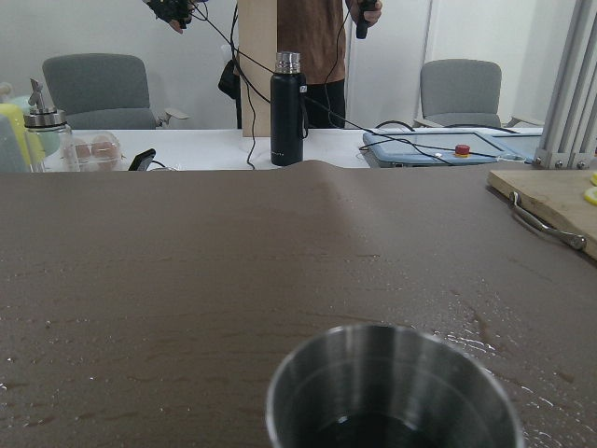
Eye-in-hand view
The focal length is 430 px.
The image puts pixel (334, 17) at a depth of 1.40m.
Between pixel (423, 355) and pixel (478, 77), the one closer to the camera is pixel (423, 355).
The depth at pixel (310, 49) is 1.40m.
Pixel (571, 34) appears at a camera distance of 0.52m.
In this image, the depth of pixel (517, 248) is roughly 0.39m.
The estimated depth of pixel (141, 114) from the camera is 2.10m.
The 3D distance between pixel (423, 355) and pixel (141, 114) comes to 2.17m.
